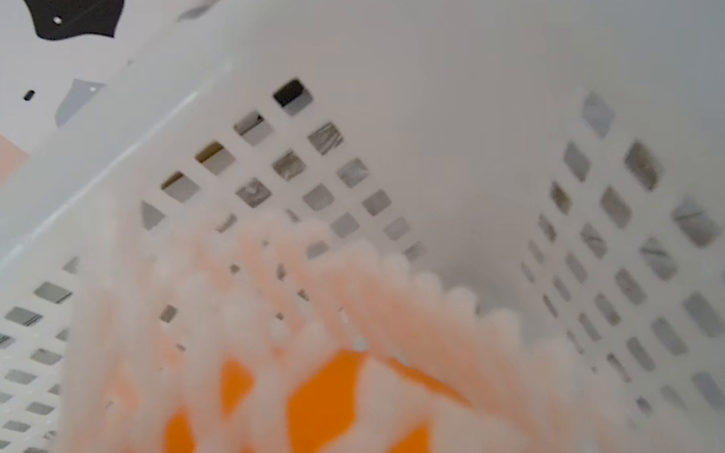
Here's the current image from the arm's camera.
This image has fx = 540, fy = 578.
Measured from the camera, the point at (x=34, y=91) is 191 millimetres away.
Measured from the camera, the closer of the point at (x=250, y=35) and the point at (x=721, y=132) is the point at (x=721, y=132).
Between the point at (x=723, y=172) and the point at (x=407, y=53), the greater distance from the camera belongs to the point at (x=407, y=53).
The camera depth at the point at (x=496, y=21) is 97 millimetres.
